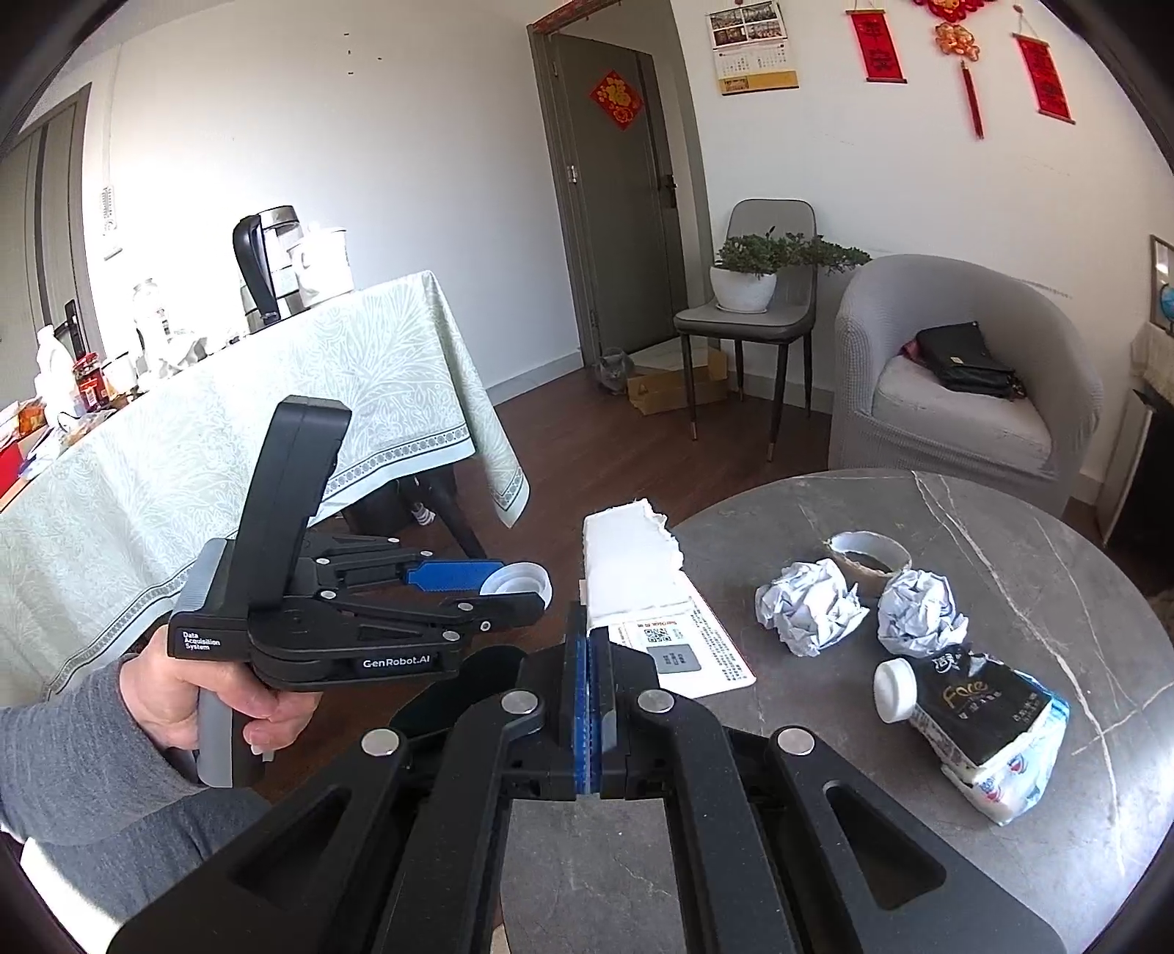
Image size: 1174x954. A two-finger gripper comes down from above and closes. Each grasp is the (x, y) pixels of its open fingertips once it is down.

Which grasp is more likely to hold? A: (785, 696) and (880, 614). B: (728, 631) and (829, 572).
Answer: B

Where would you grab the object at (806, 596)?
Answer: [[765, 578], [856, 669]]

